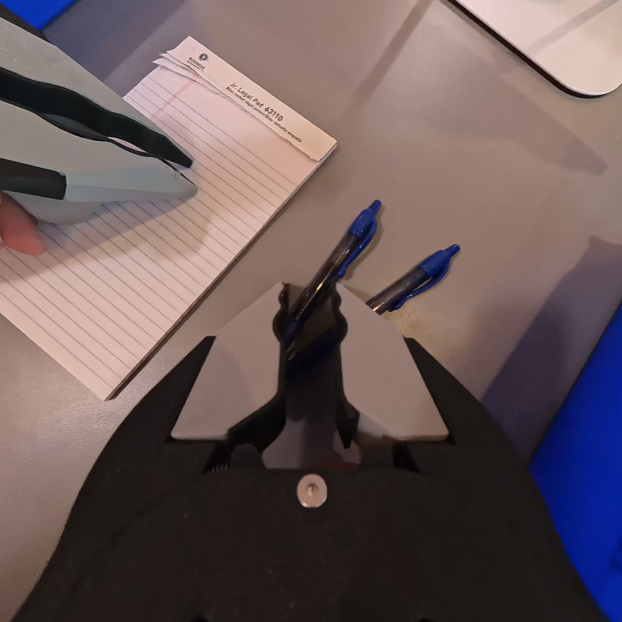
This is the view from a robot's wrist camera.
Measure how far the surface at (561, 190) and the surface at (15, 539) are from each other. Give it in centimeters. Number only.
36.7
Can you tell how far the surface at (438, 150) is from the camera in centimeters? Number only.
17.6
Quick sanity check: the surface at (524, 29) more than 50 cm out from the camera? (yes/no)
No.
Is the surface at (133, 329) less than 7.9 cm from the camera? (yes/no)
No.
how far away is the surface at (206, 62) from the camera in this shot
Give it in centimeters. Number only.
18.0
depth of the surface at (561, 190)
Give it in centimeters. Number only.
17.4
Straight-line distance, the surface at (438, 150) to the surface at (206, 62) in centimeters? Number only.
17.0
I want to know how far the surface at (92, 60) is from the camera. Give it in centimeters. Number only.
17.7
